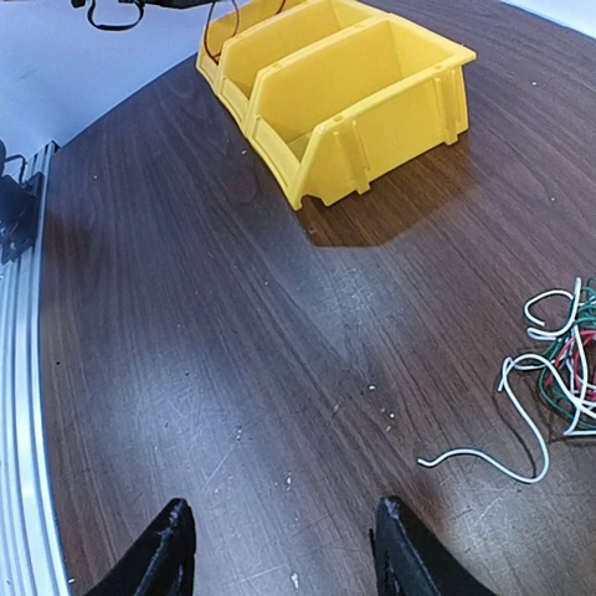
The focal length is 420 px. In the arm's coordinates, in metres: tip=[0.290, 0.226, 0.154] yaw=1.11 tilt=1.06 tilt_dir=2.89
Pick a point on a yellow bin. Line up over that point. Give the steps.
Yellow bin: at (339, 90)
Going straight down, the gripper lands at: (375, 532)
Gap right in the image: about 0.027 m, ignoring height (the point only appears left of the landing spot because of the viewpoint)
Gap up in the image: about 0.358 m
Image right, in the arm's axes = (cos(yaw), sin(yaw)) = (cos(1.11), sin(1.11)) = (0.445, 0.896)
Image up, in the arm's axes = (-sin(yaw), cos(yaw)) = (-0.896, 0.445)
Move = gap right * image right + gap up * image up = 0.027 * (0.445, 0.896) + 0.358 * (-0.896, 0.445) = (-0.309, 0.184) m
Target = tip + move = (0.290, 0.226) + (-0.309, 0.184) = (-0.019, 0.410) m
Length of the move = sqrt((-0.309)^2 + 0.184^2) = 0.360 m
Lined up to begin with (within 0.02 m)? 0.360 >= 0.02, so no
